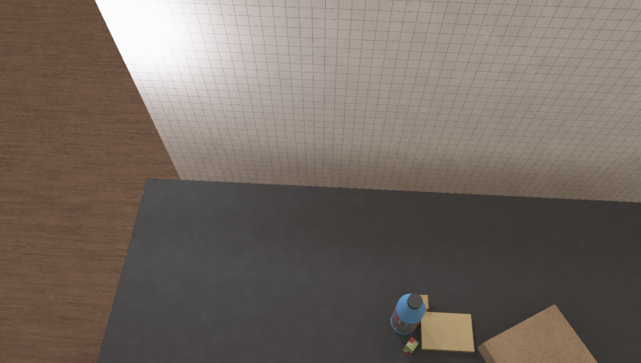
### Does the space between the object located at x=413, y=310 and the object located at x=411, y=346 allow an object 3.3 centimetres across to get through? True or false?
False.

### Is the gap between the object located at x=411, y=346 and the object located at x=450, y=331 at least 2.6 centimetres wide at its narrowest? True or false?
False.

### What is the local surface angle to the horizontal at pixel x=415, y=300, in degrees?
Around 0 deg.

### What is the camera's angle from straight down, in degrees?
Around 30 deg.

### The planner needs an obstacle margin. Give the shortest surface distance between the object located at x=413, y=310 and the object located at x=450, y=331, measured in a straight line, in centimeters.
Around 0.7 centimetres.

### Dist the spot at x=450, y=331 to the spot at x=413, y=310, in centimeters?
Around 16.5 centimetres.

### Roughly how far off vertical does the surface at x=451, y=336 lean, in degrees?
Around 90 deg.

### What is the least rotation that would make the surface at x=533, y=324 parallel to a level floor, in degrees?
Around 0 deg.

